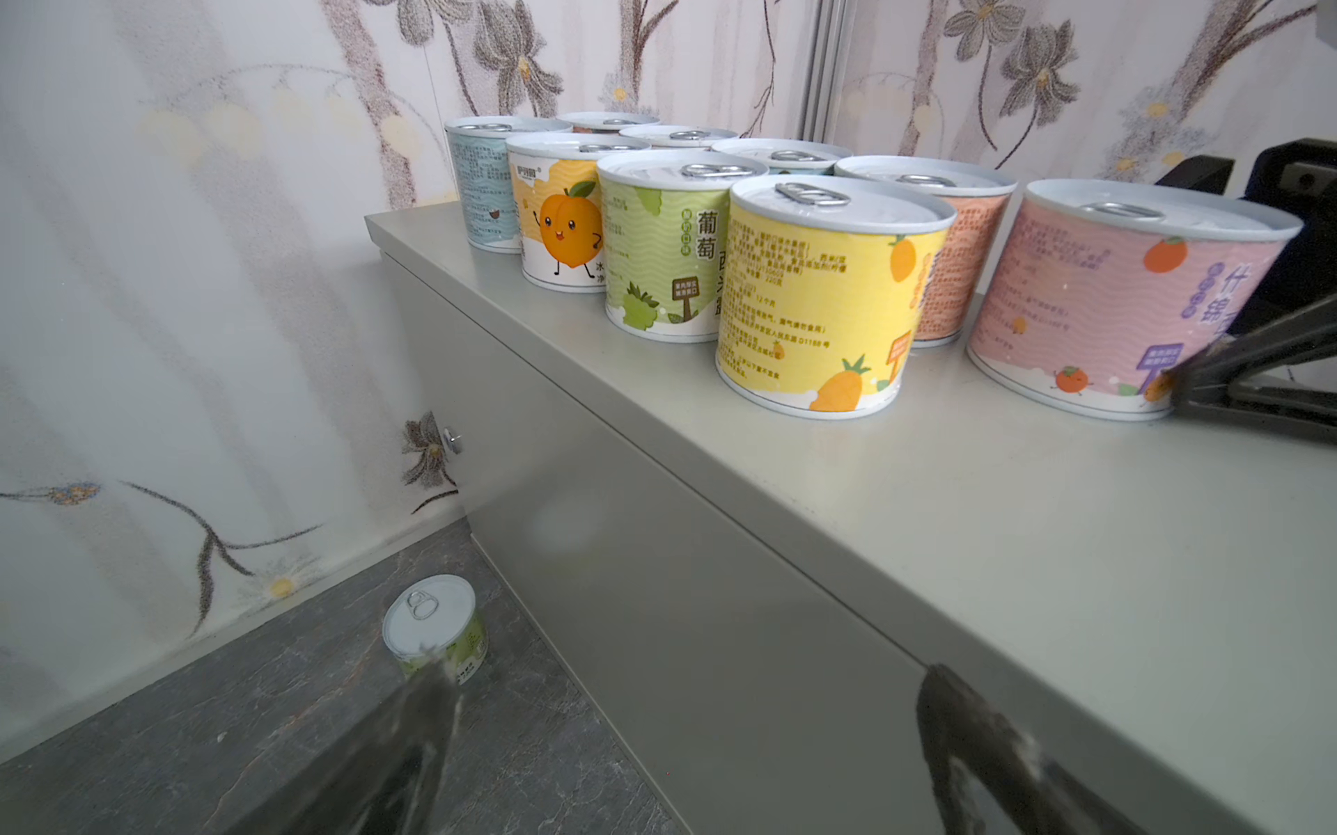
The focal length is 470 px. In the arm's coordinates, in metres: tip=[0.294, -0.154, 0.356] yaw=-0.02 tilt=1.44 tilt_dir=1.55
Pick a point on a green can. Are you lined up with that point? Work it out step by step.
Green can: pixel (666, 189)
Where the gripper would land, going straight down: (679, 681)
Gap right in the image ≈ -0.005 m
Gap up in the image ≈ 0.138 m
Image right, in the arm's axes = (cos(yaw), sin(yaw)) = (cos(-0.02), sin(-0.02)) = (1.000, -0.020)
Image up, in the arm's axes = (-sin(yaw), cos(yaw)) = (0.020, 1.000)
Move = gap right × image right + gap up × image up = -0.005 × (1.000, -0.020) + 0.138 × (0.020, 1.000) = (-0.002, 0.138) m
New position = tip + move = (0.294, -0.154) + (-0.002, 0.138) = (0.292, -0.016) m
Distance to move = √((-0.002)² + 0.138²) = 0.138 m
Lined up (within 0.02 m)? 0.138 ≥ 0.02, so no
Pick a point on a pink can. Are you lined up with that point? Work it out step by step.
Pink can: pixel (1130, 271)
Where the gripper would land, going straight down: (679, 681)
Gap right in the image ≈ 0.141 m
Gap up in the image ≈ 0.093 m
Image right, in the arm's axes = (cos(yaw), sin(yaw)) = (cos(-0.02), sin(-0.02)) = (1.000, -0.020)
Image up, in the arm's axes = (-sin(yaw), cos(yaw)) = (0.020, 1.000)
Move = gap right × image right + gap up × image up = 0.141 × (1.000, -0.020) + 0.093 × (0.020, 1.000) = (0.143, 0.090) m
New position = tip + move = (0.294, -0.154) + (0.143, 0.090) = (0.437, -0.064) m
Distance to move = √(0.143² + 0.090²) = 0.169 m
Lined up (within 0.02 m)? 0.169 ≥ 0.02, so no
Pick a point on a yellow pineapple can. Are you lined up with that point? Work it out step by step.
Yellow pineapple can: pixel (833, 245)
Where the gripper would land, going straight down: (679, 681)
Gap right in the image ≈ 0.044 m
Gap up in the image ≈ 0.086 m
Image right, in the arm's axes = (cos(yaw), sin(yaw)) = (cos(-0.02), sin(-0.02)) = (1.000, -0.020)
Image up, in the arm's axes = (-sin(yaw), cos(yaw)) = (0.020, 1.000)
Move = gap right × image right + gap up × image up = 0.044 × (1.000, -0.020) + 0.086 × (0.020, 1.000) = (0.046, 0.085) m
New position = tip + move = (0.294, -0.154) + (0.046, 0.085) = (0.340, -0.069) m
Distance to move = √(0.046² + 0.085²) = 0.097 m
Lined up (within 0.02 m)? 0.097 ≥ 0.02, so no
